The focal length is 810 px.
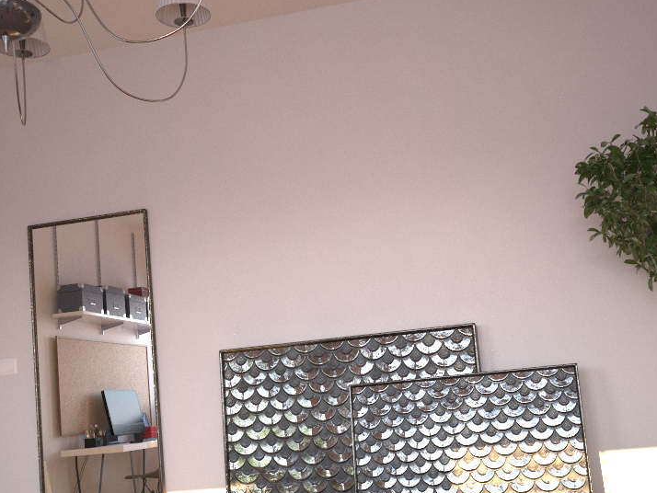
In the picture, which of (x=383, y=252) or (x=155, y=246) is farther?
(x=155, y=246)

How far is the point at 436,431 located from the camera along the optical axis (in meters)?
3.55

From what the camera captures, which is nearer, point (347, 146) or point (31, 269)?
point (347, 146)

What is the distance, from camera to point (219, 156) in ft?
13.9

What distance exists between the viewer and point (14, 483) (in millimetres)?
4253

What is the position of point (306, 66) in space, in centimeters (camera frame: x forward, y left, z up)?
(418, 11, 90)

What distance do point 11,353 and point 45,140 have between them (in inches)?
45.5

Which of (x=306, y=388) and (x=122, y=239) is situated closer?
(x=306, y=388)

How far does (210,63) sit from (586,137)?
1.93 metres

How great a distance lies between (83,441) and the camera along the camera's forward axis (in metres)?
4.17

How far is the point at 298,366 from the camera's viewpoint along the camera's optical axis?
3.86 m

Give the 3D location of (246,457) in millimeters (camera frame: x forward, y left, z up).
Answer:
(3837, 392, -1005)

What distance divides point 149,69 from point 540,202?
7.05 ft

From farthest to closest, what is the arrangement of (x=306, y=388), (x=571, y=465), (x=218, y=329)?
(x=218, y=329), (x=306, y=388), (x=571, y=465)

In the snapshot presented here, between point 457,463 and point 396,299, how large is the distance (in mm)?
833

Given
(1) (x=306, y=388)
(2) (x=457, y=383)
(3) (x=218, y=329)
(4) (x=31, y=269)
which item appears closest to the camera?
(2) (x=457, y=383)

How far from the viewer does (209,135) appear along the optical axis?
4260 mm

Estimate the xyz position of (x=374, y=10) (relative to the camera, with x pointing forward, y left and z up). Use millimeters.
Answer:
(4129, -233, 1166)

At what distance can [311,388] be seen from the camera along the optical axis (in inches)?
151

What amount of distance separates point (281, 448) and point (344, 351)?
55 centimetres

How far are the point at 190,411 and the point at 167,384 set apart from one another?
0.60 feet

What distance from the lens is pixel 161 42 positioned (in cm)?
441

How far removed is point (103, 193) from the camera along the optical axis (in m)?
4.37
